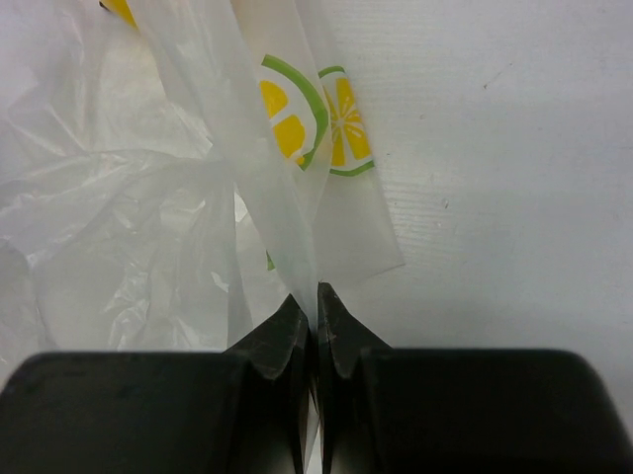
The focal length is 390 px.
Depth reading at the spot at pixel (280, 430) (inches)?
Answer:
2.2
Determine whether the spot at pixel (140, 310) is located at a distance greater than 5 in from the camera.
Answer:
Yes
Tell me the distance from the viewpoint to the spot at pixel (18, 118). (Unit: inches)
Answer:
11.2
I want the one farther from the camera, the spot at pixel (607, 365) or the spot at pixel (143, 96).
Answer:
spot at pixel (143, 96)
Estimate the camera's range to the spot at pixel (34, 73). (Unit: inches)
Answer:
11.3
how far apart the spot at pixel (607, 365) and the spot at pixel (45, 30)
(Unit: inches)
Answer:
16.1
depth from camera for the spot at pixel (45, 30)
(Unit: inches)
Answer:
11.2
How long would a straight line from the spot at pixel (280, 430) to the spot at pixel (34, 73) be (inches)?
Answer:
13.4
